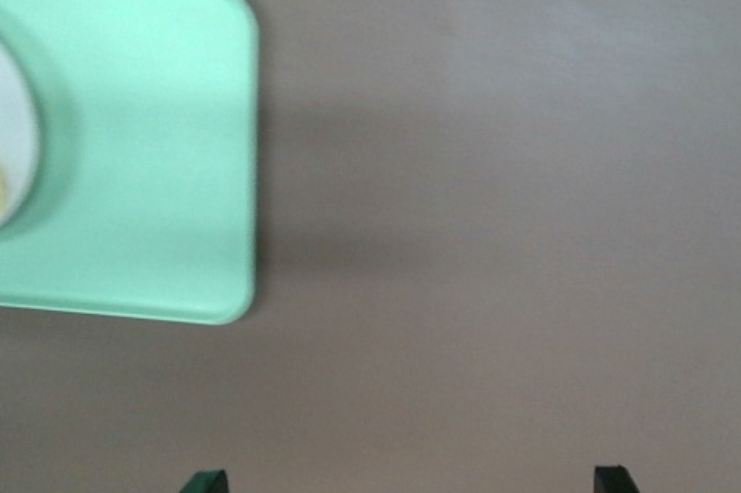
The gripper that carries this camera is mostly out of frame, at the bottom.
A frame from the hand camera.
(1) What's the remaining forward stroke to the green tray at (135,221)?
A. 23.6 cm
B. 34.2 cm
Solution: B.
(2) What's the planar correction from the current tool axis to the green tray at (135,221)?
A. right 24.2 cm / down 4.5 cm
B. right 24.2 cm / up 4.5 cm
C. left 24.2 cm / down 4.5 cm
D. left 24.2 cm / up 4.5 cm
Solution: D.
